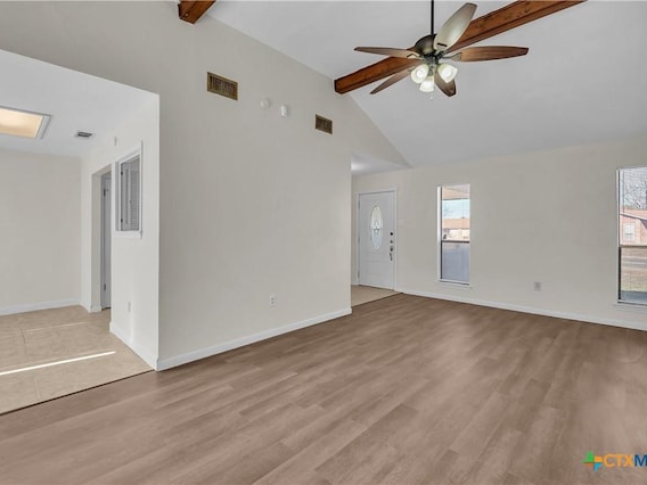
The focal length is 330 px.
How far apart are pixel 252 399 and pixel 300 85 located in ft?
12.2

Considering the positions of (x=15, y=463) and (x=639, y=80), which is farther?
(x=639, y=80)

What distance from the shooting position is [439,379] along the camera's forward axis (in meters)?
2.91

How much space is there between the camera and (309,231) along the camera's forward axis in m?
4.47

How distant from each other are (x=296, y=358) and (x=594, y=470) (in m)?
2.33

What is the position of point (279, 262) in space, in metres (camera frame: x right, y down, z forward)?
(-0.56, 0.25, 4.08)

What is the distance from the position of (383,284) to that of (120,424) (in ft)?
18.9

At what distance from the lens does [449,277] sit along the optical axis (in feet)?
21.2

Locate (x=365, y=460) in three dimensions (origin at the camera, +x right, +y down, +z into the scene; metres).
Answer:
(0.23, 1.24, 1.86)

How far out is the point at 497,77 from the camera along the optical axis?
13.6 ft

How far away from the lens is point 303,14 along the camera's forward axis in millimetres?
3364

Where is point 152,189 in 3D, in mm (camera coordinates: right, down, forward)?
(-1636, -505, 3056)

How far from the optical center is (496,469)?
5.95 feet

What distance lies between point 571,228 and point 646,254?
89 cm

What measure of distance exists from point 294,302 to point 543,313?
158 inches

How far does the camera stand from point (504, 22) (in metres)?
3.22

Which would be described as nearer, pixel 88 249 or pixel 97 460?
pixel 97 460

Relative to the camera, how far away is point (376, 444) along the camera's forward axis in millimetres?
2003

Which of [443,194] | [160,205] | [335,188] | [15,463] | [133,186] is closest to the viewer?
[15,463]

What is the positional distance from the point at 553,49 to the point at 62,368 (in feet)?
19.6

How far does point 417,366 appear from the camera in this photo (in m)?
3.20

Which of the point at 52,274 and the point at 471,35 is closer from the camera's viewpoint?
the point at 471,35

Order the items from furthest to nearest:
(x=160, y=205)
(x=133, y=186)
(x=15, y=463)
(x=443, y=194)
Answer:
(x=443, y=194), (x=133, y=186), (x=160, y=205), (x=15, y=463)
